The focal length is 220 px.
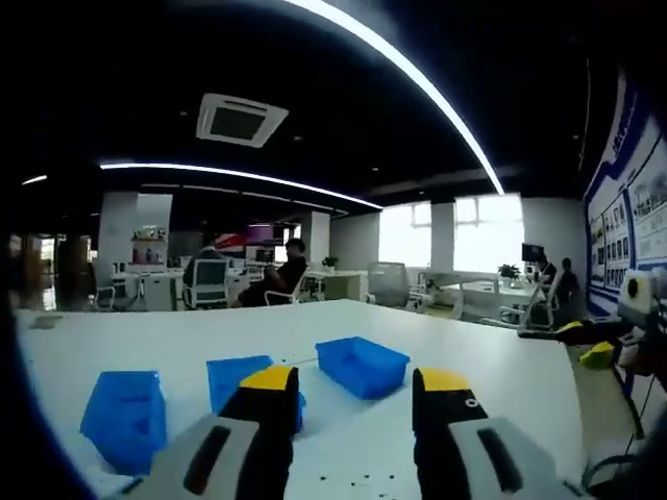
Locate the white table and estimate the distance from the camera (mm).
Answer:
(491,366), 405 mm

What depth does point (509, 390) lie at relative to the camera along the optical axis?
0.291 meters

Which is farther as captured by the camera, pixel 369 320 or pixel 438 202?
pixel 438 202

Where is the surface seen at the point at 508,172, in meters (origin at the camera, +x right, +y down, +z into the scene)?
(2.815, -1.721, 2.823)

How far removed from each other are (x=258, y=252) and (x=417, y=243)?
3.352 m

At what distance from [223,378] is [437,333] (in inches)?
25.28

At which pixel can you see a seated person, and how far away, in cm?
(282, 276), 219.0 cm

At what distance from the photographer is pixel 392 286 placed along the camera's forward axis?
2.256 m

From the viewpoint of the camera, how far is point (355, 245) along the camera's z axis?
5483 millimetres

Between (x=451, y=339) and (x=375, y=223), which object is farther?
(x=375, y=223)

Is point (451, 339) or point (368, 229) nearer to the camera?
point (451, 339)

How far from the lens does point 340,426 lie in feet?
0.830

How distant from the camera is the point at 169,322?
561 millimetres

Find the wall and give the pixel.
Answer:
(636, 219)

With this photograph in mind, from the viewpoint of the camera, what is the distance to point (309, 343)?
585 mm

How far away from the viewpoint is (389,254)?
5128 mm

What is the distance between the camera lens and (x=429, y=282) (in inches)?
178.60

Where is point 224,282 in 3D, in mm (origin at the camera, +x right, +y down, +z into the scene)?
(-1484, 156, 2322)

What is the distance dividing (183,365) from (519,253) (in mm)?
4804

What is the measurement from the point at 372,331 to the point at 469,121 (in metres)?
2.650
